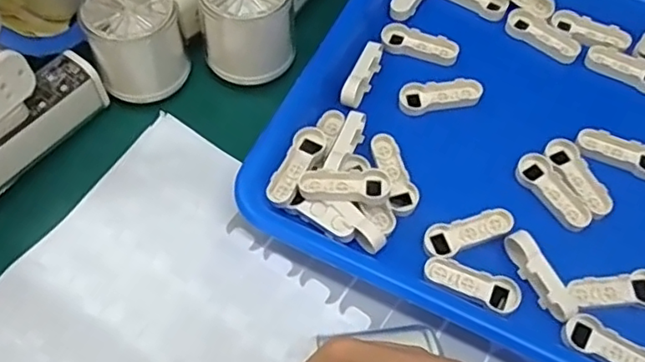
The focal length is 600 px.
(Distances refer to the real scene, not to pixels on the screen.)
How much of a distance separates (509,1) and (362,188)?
17.6 centimetres

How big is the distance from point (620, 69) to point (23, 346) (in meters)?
0.386

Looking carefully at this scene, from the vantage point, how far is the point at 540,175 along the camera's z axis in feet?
1.143

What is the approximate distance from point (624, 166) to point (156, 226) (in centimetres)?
27.5

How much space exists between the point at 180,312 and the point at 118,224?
6.8 centimetres

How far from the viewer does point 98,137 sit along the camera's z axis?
37.6 centimetres

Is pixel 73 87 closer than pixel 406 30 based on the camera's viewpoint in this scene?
Yes

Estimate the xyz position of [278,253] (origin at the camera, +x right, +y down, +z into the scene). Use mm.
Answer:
(-25, 41, 338)

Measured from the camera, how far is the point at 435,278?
12.71 inches

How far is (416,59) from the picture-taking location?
39.1cm

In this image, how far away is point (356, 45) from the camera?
15.11 inches

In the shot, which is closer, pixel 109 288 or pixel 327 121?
pixel 109 288

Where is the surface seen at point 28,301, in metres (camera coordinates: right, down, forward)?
(-0.162, 0.066, 0.331)

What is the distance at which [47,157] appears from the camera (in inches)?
14.33

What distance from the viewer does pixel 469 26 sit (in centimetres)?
40.3

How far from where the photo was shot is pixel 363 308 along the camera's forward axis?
32.2 cm

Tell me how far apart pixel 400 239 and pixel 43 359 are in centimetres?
20.0

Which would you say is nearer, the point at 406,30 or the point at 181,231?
the point at 181,231

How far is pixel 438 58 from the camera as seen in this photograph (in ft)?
1.274

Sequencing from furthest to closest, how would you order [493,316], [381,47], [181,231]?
[381,47], [181,231], [493,316]

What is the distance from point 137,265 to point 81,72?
0.120 m

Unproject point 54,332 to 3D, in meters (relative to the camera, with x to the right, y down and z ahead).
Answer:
(-0.143, 0.081, 0.322)

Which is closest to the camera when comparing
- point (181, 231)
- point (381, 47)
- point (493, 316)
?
point (493, 316)
